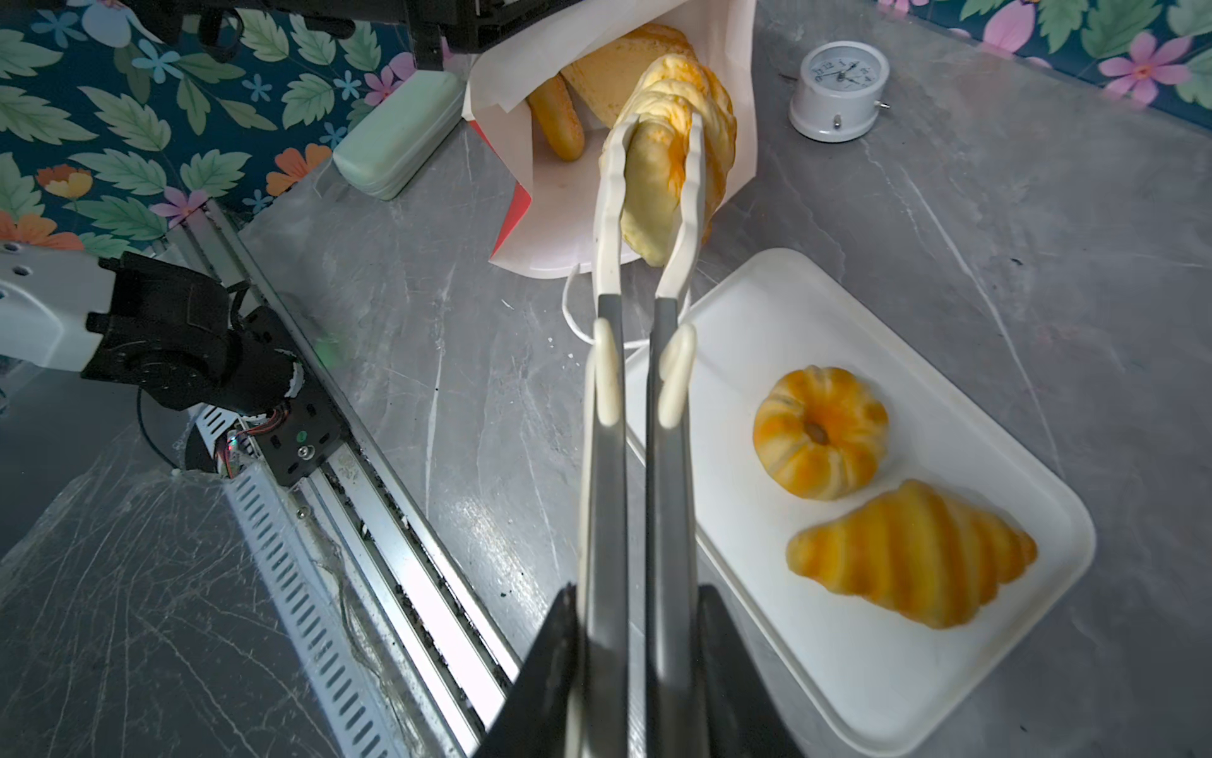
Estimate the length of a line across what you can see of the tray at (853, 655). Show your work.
Physical size ≈ 22.4 cm
Opposite edges: (737, 597), (947, 379)
Apparent size = sqrt((947 - 737)^2 + (597 - 379)^2) = 303 px
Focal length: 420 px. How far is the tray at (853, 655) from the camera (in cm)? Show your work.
Distance from the camera = focal length * physical size / apparent size = 420 * 22.4 / 303 = 31.0 cm
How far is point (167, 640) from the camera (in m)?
0.354
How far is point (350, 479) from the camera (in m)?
0.386
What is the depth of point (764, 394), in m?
0.355
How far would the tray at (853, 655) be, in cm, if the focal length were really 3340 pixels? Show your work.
Distance from the camera = focal length * physical size / apparent size = 3340 * 22.4 / 303 = 246.9 cm
